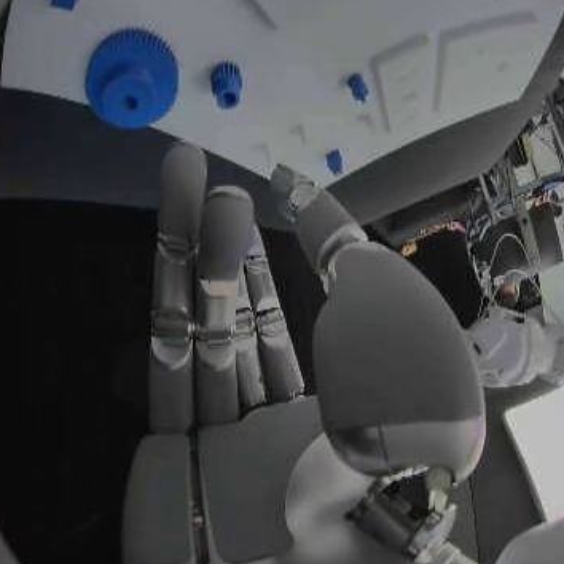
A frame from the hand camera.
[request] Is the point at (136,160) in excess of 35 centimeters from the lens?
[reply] Nope.
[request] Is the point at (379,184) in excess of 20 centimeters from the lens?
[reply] Yep.
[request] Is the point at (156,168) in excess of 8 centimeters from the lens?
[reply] Yep.
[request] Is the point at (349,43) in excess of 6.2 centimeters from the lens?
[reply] Yep.
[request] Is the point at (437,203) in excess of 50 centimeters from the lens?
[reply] Yep.
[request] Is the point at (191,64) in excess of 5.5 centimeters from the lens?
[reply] Yep.
